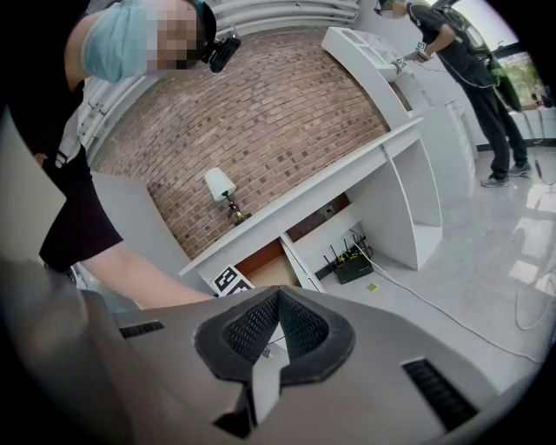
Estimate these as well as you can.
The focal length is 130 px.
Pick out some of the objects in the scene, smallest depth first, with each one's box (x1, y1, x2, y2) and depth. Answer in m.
black and white marker board: [212, 265, 255, 297], 0.257 m
table lamp: [204, 168, 251, 226], 0.745 m

